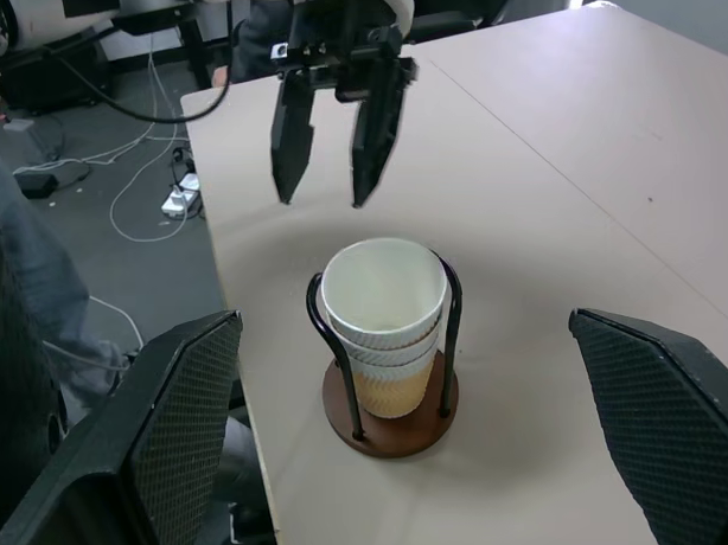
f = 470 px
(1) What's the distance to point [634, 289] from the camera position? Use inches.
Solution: Roughly 16.1in.
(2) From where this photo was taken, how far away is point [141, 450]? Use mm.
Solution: Approximately 58mm.
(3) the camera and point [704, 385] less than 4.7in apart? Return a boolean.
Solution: True
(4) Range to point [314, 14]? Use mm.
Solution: Roughly 255mm.
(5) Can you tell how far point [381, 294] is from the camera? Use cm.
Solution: Depth: 28.8cm.
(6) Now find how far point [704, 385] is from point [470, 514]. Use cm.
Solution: I'd say 26.6cm.
